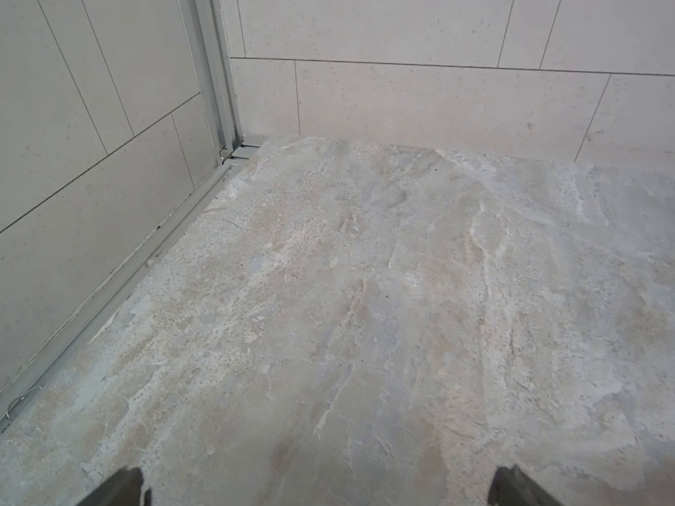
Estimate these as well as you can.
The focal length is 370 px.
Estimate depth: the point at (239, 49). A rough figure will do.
around 41 centimeters
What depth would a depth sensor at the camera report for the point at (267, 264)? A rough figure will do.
around 27 centimeters
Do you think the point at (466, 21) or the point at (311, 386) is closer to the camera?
the point at (311, 386)
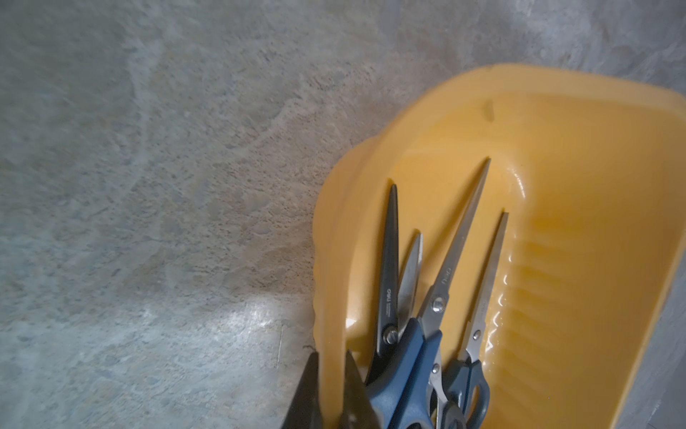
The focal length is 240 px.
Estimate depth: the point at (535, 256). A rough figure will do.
around 16 centimeters
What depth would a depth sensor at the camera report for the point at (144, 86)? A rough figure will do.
around 8 centimeters
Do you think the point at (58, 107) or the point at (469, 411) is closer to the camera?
the point at (58, 107)
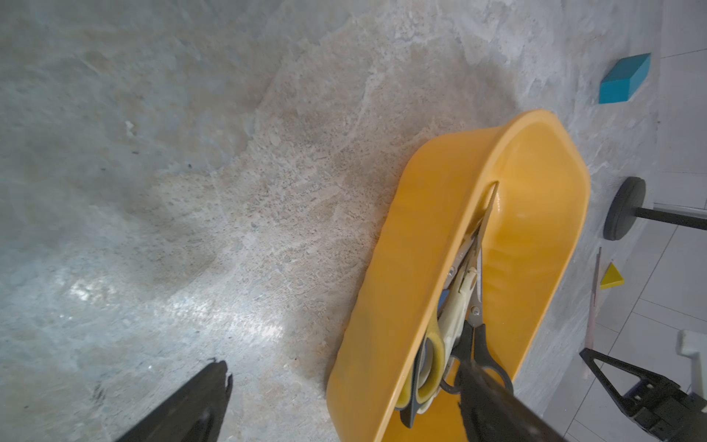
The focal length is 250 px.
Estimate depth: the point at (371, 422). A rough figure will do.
around 13 centimeters
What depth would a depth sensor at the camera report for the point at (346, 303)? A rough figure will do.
around 17 centimeters
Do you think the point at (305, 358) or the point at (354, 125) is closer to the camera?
the point at (354, 125)
